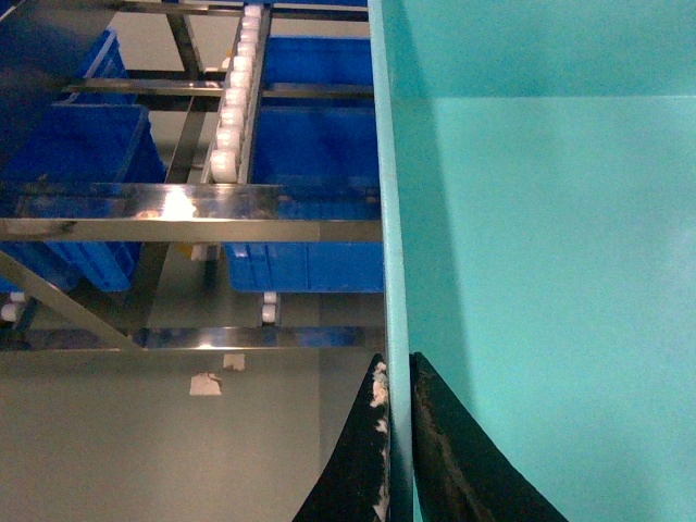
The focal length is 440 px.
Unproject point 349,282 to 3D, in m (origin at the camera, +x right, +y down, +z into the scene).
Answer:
(-0.014, 0.024, 0.792)

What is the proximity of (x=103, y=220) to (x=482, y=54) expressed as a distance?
1.057 ft

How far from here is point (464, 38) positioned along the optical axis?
0.211 m

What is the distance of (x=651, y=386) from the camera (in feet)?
0.587

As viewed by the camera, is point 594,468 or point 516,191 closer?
point 594,468

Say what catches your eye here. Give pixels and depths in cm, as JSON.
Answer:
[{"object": "bin", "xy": [545, 272], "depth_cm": 20.2}, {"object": "white roller track", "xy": [234, 97], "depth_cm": 48.2}]

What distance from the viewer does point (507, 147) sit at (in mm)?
228

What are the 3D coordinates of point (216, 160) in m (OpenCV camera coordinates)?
(-0.132, -0.103, 0.412)

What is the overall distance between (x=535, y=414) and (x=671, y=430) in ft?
0.178

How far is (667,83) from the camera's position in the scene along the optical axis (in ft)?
0.777

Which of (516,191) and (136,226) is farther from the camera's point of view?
(136,226)

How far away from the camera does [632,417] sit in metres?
0.174

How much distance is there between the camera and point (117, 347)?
73.8cm

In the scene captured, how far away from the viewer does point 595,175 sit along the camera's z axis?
224mm

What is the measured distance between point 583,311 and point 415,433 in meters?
0.140

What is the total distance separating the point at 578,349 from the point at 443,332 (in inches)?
2.26

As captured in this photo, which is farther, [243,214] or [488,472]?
[243,214]

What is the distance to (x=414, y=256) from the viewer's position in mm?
205
